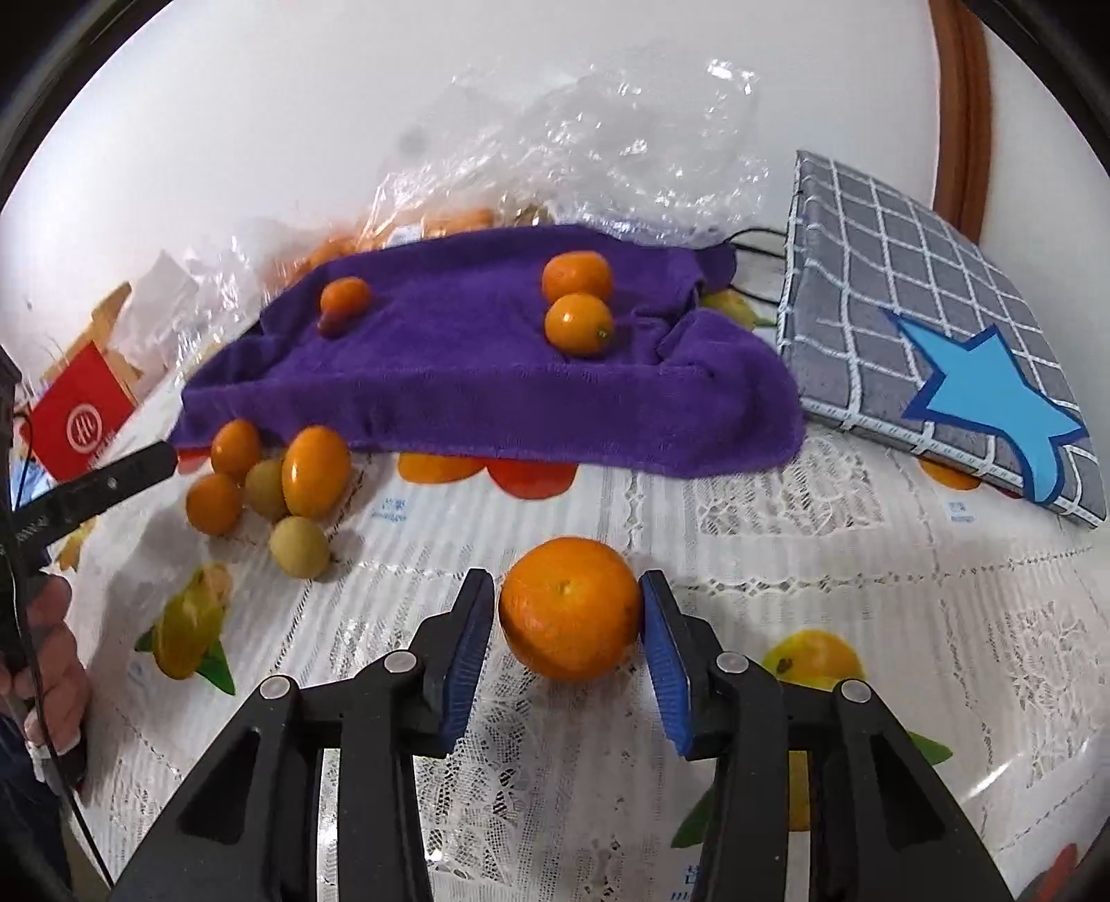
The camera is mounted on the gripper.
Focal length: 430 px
> Estimate the camera's range to the big purple towel. In centimetres, please.
16.0 centimeters
> Would you mind estimating how wide the single orange is (centimetres)?
3.7 centimeters
> Between the tabletop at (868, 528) and the single orange, which is at greater depth?
The tabletop
